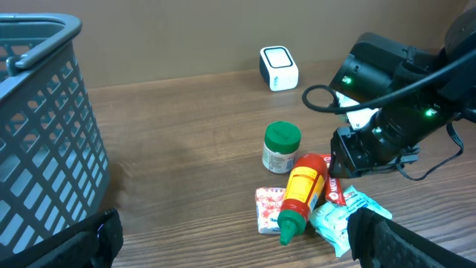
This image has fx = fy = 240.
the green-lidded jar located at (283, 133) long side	0.098 m.
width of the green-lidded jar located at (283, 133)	0.059 m.
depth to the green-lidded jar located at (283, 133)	0.446 m.
